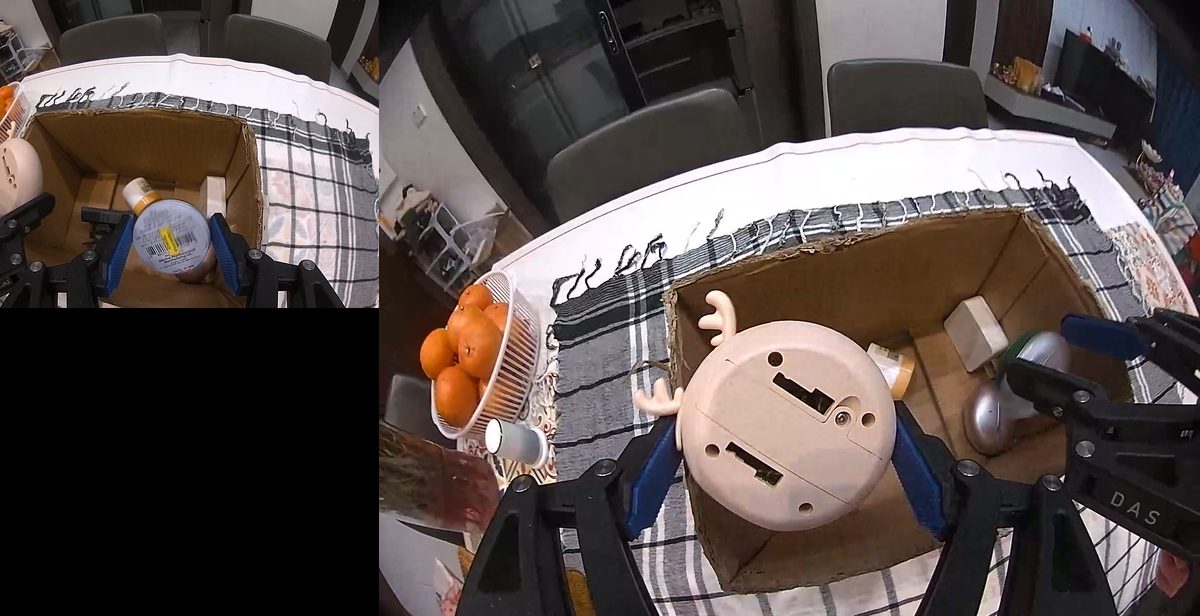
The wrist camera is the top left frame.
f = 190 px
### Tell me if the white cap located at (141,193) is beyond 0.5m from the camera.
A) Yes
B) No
B

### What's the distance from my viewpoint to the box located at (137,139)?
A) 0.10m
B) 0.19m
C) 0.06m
B

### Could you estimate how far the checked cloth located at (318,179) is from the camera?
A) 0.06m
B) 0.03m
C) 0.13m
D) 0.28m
D

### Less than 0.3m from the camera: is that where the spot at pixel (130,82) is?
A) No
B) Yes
A

